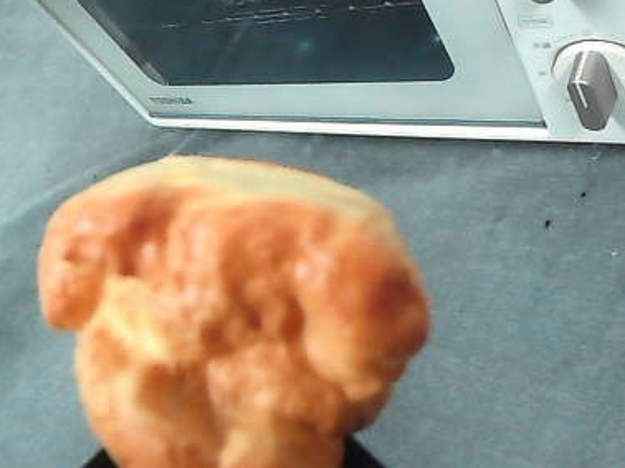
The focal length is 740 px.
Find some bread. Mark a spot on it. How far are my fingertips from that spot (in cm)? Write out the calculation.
Where the fingertips would meet: at (234, 421), depth ~ 12.3 cm
Bread: at (233, 339), depth ~ 8.1 cm
Forward = object depth - fingertip depth = 8.1 - 12.3 = -4.2 cm
Right of the fingertips ~ 0.0 cm
Down from the fingertips ~ -1.9 cm
Total distance = sqrt(forward**2 + right**2 + down**2) = sqrt((-4.2)**2 + 0.0**2 + (-1.9)**2) = 4.6 cm
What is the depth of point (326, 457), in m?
0.09
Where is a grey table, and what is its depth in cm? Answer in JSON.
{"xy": [581, 346], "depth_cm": 33.8}
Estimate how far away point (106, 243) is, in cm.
8.3
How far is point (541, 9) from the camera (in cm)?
29.7
